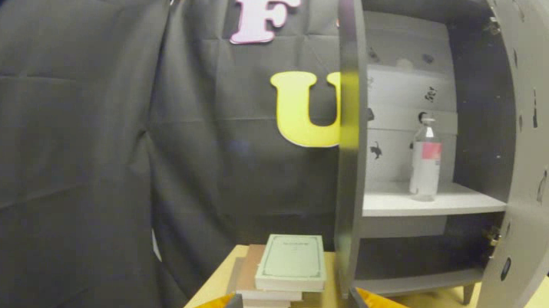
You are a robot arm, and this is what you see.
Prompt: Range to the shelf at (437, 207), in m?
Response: 0.398 m

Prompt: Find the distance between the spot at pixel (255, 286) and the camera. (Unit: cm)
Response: 52.1 cm

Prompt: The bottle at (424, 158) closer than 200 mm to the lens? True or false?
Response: false

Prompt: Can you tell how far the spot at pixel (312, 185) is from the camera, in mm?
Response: 857 mm

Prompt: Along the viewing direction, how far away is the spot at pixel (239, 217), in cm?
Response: 90.6 cm

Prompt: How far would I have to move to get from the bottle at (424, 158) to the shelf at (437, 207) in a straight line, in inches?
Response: 4.7 in

